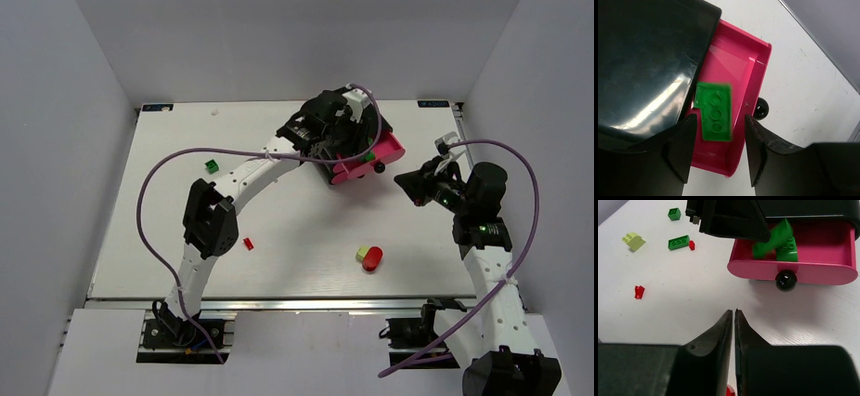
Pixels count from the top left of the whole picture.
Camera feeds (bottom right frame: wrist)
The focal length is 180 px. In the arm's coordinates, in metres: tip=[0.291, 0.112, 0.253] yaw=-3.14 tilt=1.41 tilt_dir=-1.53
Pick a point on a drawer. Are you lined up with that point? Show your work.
Drawer: at (816, 273)
Spot straight below the gripper: (762, 363)
Gap right in the picture ≈ 0.091 m
Gap up in the picture ≈ 0.087 m
Picture right, in the arm's axes = (cos(yaw), sin(yaw)) = (cos(-3.14), sin(-3.14)) = (-1.000, -0.002)
Picture up, in the arm's axes = (-sin(yaw), cos(yaw)) = (0.002, -1.000)
Move = gap right × picture right + gap up × picture up = 0.091 × (-1.000, -0.002) + 0.087 × (0.002, -1.000) = (-0.091, -0.087) m
New position = tip + move = (0.291, 0.112) + (-0.091, -0.087) = (0.200, 0.025) m
Length of the move = √((-0.091)² + (-0.087)²) = 0.126 m
Lined up (within 0.02 m)? 0.126 ≥ 0.02, so no
